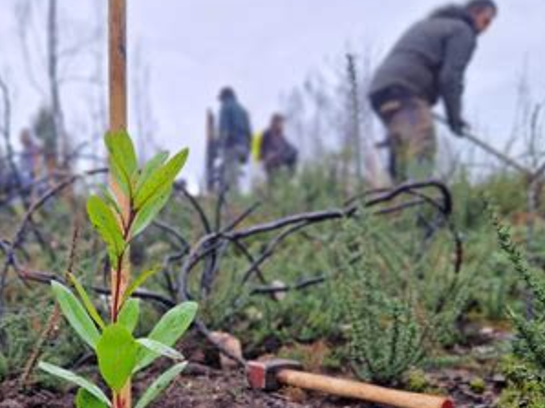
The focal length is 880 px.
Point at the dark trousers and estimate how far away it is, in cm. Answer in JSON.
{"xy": [406, 134], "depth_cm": 491.1}
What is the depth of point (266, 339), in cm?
268.2
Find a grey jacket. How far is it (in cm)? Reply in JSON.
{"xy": [432, 59], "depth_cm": 486.8}
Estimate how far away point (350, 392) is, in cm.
228.0
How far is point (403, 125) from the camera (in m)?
4.97
